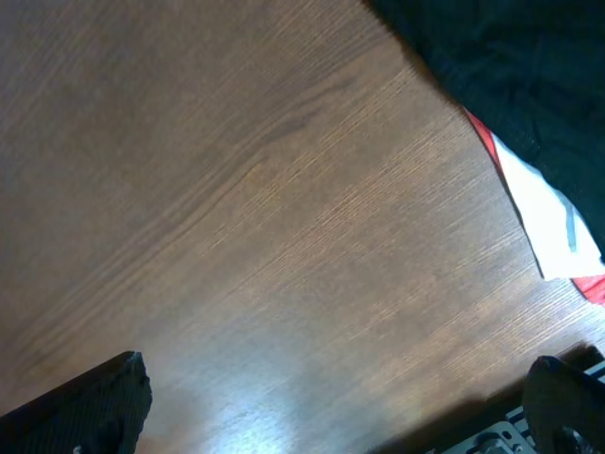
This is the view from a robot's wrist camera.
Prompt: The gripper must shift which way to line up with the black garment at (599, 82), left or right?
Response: right

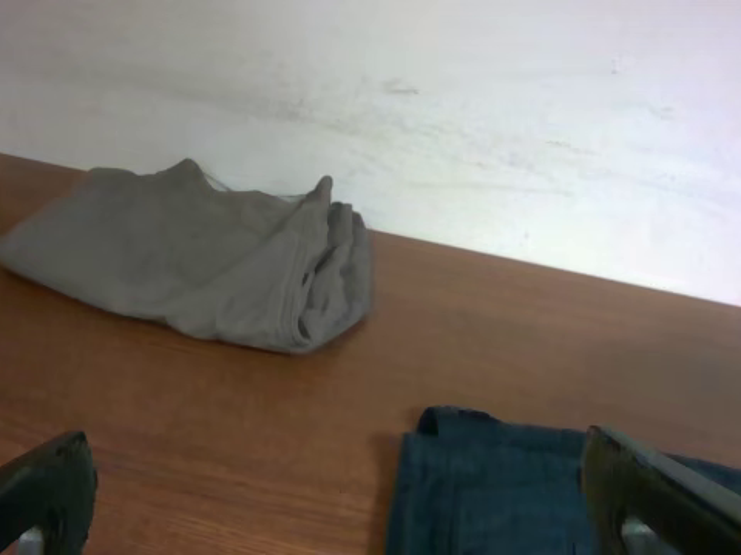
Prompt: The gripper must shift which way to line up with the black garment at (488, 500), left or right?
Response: right

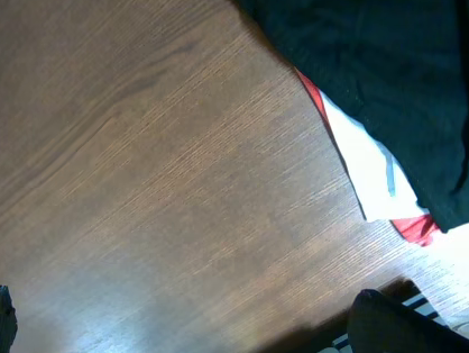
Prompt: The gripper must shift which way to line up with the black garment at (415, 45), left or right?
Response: right

